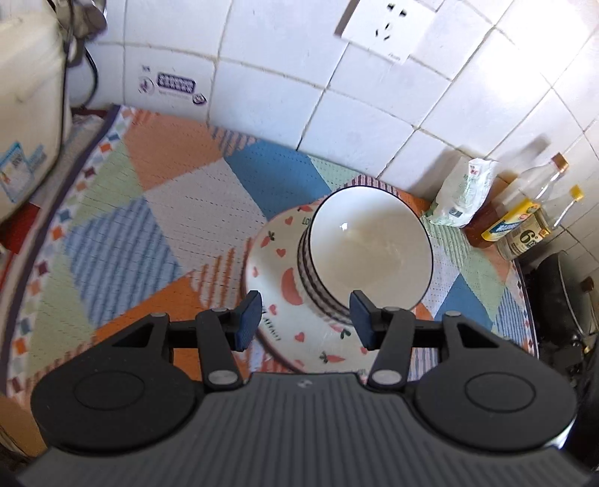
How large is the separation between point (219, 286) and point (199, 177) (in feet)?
0.50

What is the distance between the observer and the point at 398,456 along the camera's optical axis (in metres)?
0.04

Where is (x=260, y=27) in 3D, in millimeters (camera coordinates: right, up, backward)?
(-51, 247, -272)

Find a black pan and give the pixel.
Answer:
(562, 292)

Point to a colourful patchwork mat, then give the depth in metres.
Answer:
[157, 209], 0.304 metres

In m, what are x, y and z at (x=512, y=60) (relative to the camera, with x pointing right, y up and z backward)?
(0.289, 0.236, -0.247)

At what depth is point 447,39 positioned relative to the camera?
0.25 meters

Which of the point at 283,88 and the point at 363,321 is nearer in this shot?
the point at 363,321

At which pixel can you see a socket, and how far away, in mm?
[389,26], 253 mm

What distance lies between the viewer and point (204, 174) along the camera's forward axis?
35.5cm

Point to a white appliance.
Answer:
(26,124)

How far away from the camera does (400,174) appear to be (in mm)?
462

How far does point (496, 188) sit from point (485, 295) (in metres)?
0.21

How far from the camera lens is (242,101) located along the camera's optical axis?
366mm

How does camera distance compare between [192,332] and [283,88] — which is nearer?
[192,332]

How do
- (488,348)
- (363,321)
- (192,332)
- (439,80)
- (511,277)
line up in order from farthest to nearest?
(511,277) → (439,80) → (363,321) → (192,332) → (488,348)

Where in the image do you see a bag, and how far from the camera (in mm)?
(464, 195), 410 mm

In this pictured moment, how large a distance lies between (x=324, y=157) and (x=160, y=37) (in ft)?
1.04

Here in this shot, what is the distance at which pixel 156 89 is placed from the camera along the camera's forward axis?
0.34m

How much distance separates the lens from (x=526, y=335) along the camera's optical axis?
1.411 feet

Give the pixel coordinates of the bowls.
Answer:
(370, 244)

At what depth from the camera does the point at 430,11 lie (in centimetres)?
22.6

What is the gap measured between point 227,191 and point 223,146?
0.08m
